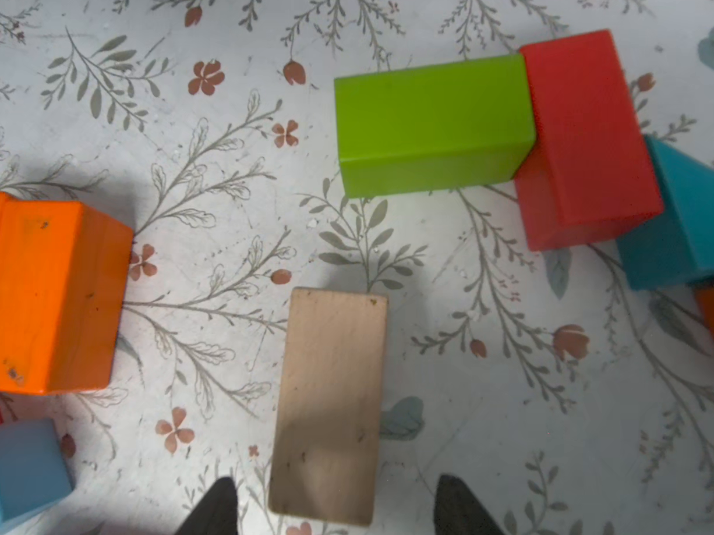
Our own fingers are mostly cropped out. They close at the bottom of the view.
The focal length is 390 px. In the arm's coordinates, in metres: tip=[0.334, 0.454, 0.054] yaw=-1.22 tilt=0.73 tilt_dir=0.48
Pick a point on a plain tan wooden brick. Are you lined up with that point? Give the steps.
Plain tan wooden brick: at (329, 401)
Going straight down, the gripper lands at: (348, 490)
Gap right in the picture ≈ -0.006 m
Gap up in the picture ≈ 0.021 m
Picture right, in the arm's axes = (cos(yaw), sin(yaw)) = (cos(-1.22), sin(-1.22)) = (0.344, -0.939)
Picture up, in the arm's axes = (-sin(yaw), cos(yaw)) = (0.939, 0.344)
Move = gap right · picture right + gap up · picture up = -0.006 · (0.344, -0.939) + 0.021 · (0.939, 0.344) = (0.018, 0.013) m
New position = tip + move = (0.334, 0.454) + (0.018, 0.013) = (0.352, 0.467) m
Length of the move = √(0.018² + 0.013²) = 0.022 m
Lined up (within 0.02 m)? 0.022 ≥ 0.02, so no
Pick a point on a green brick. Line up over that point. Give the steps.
Green brick: at (433, 124)
Going straight down, the gripper lands at: (348, 490)
Gap right in the picture ≈ 0.027 m
Gap up in the picture ≈ 0.099 m
Picture right, in the arm's axes = (cos(yaw), sin(yaw)) = (cos(-1.22), sin(-1.22)) = (0.344, -0.939)
Picture up, in the arm's axes = (-sin(yaw), cos(yaw)) = (0.939, 0.344)
Move = gap right · picture right + gap up · picture up = 0.027 · (0.344, -0.939) + 0.099 · (0.939, 0.344) = (0.102, 0.009) m
New position = tip + move = (0.334, 0.454) + (0.102, 0.009) = (0.436, 0.463) m
Length of the move = √(0.102² + 0.009²) = 0.102 m
Already lined up (within 0.02 m)? 0.102 ≥ 0.02, so no
